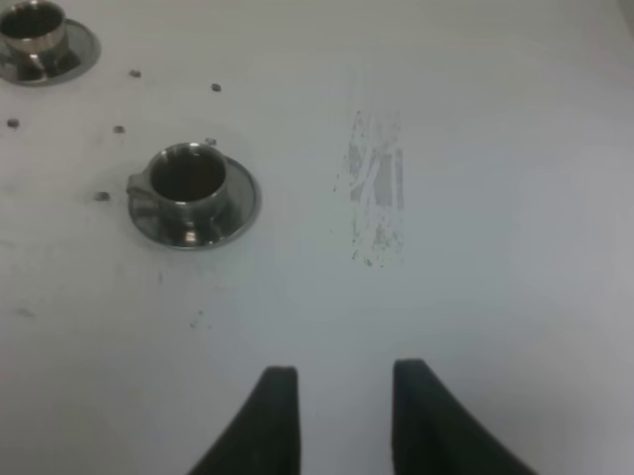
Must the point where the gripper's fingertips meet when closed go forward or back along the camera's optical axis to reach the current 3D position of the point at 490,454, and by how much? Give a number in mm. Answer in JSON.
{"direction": "back", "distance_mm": 37}

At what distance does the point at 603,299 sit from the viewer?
43.1cm

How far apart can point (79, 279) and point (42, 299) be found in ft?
0.087

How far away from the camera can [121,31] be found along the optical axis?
22.99 inches

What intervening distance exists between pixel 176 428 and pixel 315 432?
0.083 meters

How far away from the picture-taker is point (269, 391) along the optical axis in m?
0.102

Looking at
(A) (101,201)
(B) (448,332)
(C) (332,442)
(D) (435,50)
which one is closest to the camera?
(C) (332,442)

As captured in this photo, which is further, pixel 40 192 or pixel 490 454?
pixel 40 192

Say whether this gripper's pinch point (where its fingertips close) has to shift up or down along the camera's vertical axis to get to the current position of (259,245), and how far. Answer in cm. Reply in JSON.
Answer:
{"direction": "up", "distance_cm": 2.7}

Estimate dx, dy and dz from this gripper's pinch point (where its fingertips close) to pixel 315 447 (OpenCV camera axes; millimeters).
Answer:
(-4, 92, 236)

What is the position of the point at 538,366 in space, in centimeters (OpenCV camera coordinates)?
(14.7, 8.3, 39.6)

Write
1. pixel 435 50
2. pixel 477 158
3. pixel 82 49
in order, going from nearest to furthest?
1. pixel 477 158
2. pixel 82 49
3. pixel 435 50

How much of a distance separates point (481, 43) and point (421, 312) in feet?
1.074

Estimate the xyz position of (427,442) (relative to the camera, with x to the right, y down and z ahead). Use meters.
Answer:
(0.017, 0.030, 0.088)

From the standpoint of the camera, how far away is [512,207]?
0.478m

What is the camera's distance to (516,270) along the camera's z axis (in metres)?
0.442

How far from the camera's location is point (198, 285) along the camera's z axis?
16.45 inches

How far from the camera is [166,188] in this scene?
42.5 cm

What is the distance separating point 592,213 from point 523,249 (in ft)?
0.242

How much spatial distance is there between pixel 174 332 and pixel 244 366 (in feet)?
0.173

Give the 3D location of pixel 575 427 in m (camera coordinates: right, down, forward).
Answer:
(0.161, 0.116, 0.373)

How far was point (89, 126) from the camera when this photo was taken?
1.654ft

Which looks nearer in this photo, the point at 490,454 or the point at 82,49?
the point at 490,454

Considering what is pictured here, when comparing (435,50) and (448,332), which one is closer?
(448,332)

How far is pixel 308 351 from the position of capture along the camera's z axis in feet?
1.288

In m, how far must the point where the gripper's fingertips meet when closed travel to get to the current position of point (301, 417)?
0.259

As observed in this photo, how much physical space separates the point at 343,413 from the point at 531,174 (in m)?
0.264
